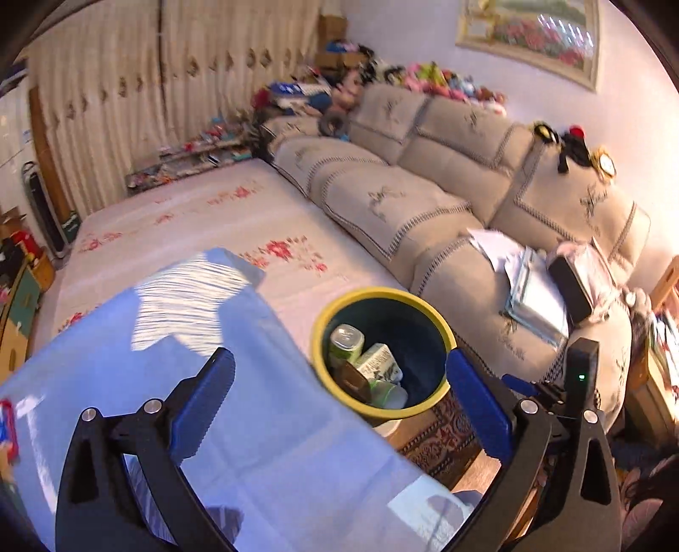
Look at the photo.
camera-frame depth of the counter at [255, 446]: 224 mm.
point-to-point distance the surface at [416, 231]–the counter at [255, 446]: 950 mm.
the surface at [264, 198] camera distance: 1635 mm.
